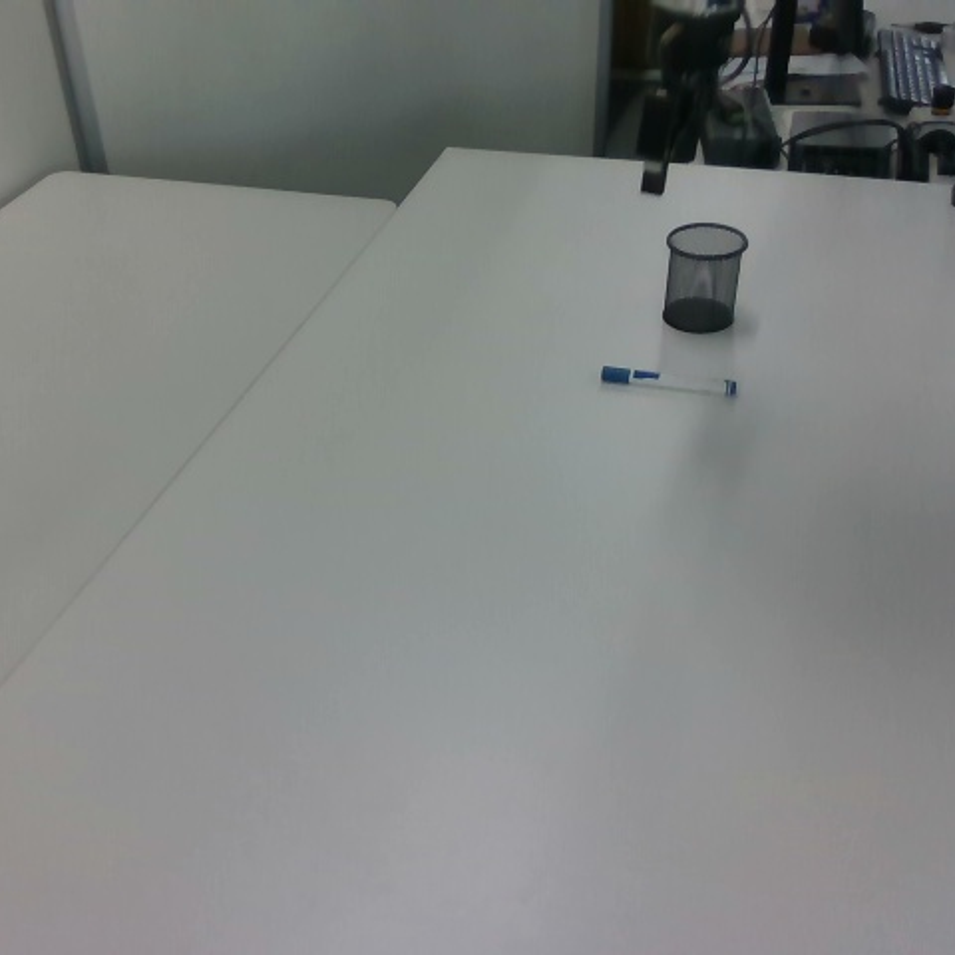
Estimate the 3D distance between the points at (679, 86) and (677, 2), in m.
0.074
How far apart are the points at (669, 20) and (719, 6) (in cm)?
4.4
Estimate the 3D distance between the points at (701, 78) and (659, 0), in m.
0.106
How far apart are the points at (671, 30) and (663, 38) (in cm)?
1.0
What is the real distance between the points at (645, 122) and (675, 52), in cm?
6.4
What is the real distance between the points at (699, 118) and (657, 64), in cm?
10.2
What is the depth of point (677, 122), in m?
1.119
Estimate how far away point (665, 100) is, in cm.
107.2
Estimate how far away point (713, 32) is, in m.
1.060
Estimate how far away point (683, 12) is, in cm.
105.6
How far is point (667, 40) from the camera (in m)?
1.072
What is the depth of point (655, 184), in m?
1.129
